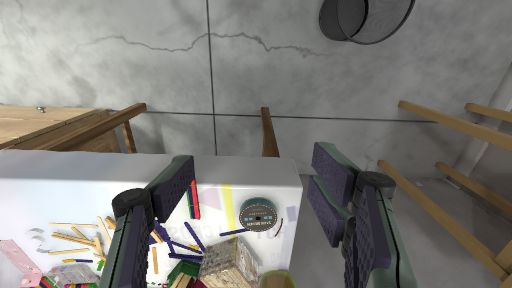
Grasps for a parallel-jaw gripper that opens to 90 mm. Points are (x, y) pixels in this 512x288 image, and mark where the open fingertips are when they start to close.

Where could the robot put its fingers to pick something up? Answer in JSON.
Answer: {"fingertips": [[238, 213], [278, 212]]}

